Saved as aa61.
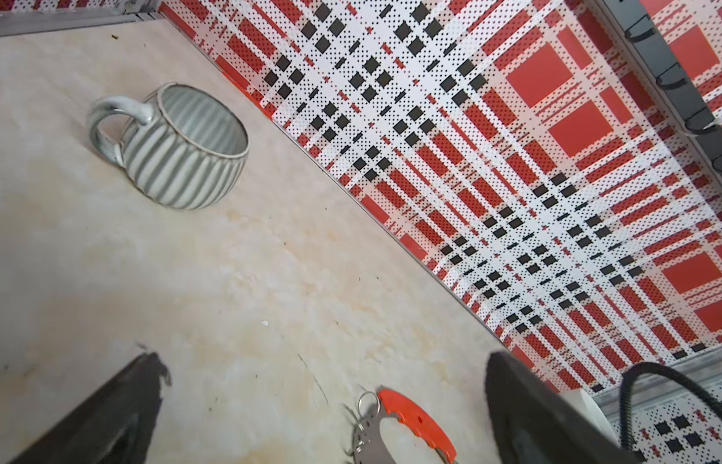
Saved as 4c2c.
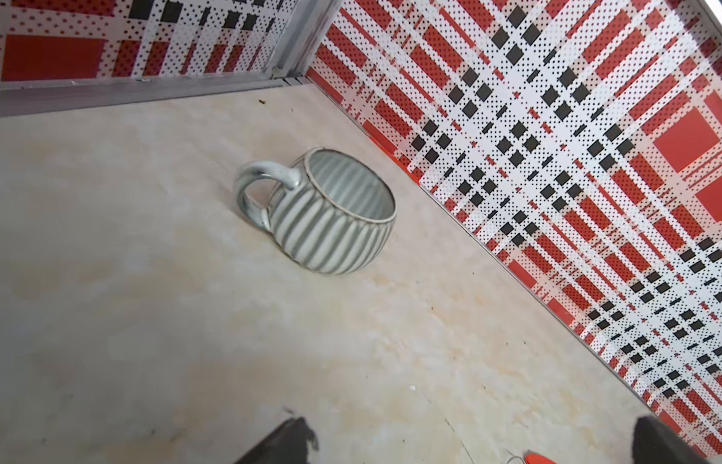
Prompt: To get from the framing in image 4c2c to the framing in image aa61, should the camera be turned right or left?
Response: right

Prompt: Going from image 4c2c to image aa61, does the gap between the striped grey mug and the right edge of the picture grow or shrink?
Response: grow

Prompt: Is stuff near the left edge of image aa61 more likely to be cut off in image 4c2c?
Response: no

